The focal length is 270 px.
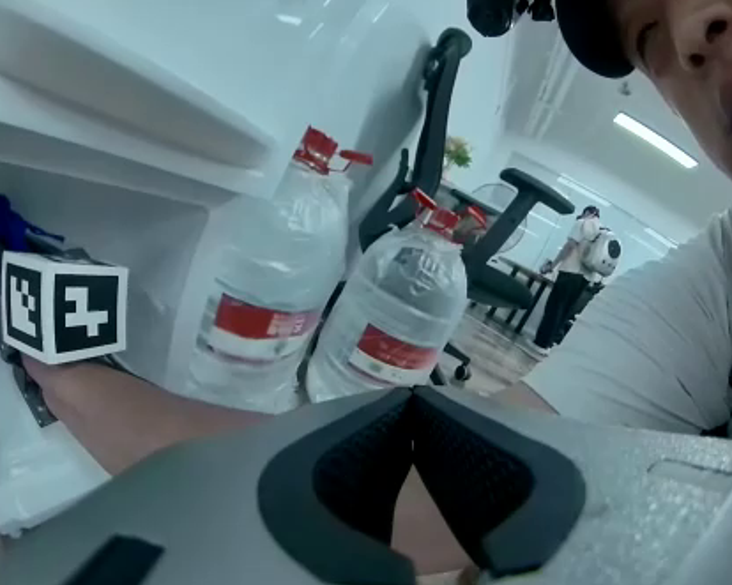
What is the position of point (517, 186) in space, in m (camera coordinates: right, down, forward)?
(0.411, -0.287, 0.615)

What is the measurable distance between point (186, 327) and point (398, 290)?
346 mm

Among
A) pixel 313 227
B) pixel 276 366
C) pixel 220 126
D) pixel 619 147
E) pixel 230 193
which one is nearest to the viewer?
pixel 220 126

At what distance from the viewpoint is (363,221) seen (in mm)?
868

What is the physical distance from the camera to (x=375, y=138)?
2.803ft

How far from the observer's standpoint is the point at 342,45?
20.8 centimetres

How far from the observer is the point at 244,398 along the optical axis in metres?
0.457

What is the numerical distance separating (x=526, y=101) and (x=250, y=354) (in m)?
4.347

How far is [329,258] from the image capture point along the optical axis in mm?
446

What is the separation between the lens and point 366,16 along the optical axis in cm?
19.8

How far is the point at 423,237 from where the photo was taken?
1.722 ft

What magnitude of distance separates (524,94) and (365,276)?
404.8 centimetres

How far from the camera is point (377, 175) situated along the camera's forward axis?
0.996 metres

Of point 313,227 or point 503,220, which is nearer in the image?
point 313,227

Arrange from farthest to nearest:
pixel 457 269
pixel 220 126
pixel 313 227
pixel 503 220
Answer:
pixel 503 220 > pixel 457 269 > pixel 313 227 > pixel 220 126

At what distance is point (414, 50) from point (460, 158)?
2.552 ft

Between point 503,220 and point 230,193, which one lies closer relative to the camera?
point 230,193

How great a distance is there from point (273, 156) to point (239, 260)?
174 mm

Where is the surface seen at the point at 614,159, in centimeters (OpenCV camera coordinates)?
(383.6, -197.6, 271.0)

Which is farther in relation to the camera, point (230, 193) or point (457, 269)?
point (457, 269)

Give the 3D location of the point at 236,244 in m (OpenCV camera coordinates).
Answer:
(-0.180, -0.061, 0.355)

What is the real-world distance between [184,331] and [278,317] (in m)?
0.138

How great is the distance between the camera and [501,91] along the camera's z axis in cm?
193.0
